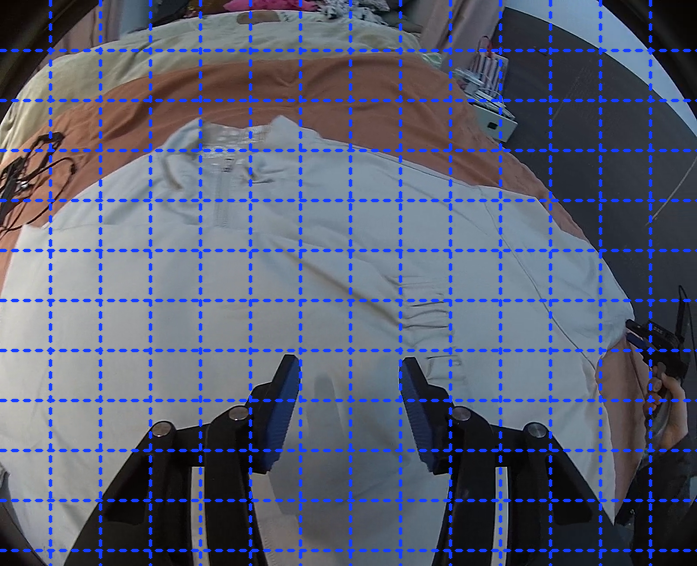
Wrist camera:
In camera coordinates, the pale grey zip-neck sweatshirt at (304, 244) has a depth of 0.21 m.
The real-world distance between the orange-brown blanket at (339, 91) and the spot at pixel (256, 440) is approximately 0.52 m.
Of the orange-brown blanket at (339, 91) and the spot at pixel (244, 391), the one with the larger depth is the orange-brown blanket at (339, 91).
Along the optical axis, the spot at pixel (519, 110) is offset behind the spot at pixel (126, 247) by 0.83 m.
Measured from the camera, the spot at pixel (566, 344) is 0.19 m away.
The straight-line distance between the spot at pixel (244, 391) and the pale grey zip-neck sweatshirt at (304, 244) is 0.12 m.
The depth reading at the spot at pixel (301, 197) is 0.25 m.
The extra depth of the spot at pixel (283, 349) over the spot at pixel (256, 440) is 0.08 m.
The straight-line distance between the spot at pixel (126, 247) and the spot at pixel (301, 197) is 0.18 m.
